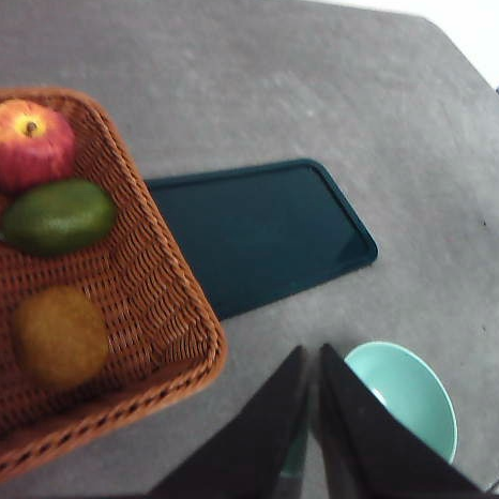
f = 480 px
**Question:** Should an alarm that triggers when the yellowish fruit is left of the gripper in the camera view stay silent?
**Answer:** no

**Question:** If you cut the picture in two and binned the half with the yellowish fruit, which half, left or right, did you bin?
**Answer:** left

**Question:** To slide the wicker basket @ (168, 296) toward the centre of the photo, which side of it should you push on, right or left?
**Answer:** left

